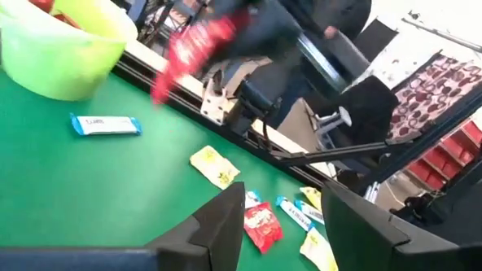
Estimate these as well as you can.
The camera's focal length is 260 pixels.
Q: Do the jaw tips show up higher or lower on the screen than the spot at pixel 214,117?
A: Lower.
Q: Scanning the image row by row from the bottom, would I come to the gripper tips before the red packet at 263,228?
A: No.
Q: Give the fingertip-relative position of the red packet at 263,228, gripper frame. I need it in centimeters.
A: Left by 0.9 cm, then down by 20.8 cm, then forward by 25.6 cm.
